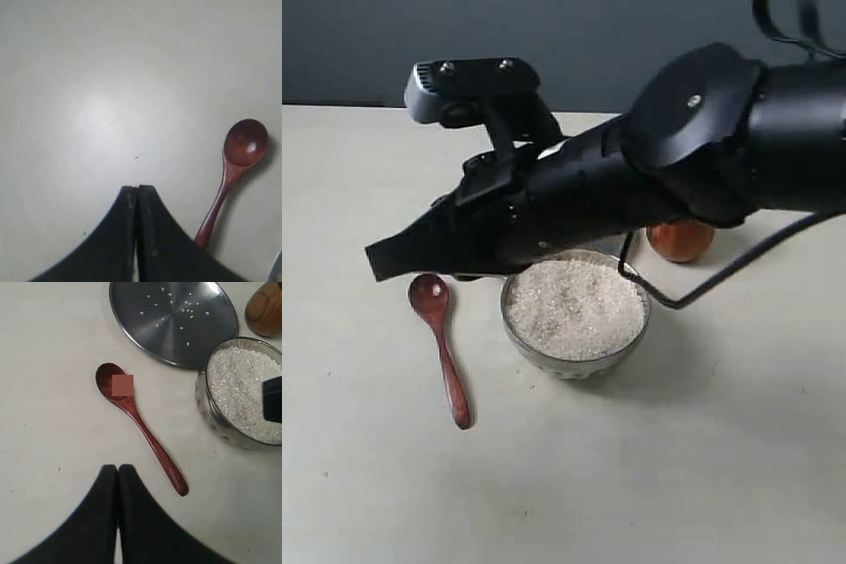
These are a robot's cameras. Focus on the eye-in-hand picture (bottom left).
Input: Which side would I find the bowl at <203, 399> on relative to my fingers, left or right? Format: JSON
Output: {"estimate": "right"}
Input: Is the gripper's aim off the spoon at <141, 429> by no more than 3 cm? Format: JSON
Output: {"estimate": false}
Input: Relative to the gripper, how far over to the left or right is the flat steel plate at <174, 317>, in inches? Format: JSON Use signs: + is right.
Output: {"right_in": 3.4}
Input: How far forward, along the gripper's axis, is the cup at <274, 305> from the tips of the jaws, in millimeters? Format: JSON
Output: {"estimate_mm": 330}
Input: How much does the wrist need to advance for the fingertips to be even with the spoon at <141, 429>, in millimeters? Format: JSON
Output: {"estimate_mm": 212}
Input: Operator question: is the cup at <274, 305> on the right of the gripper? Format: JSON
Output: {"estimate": true}
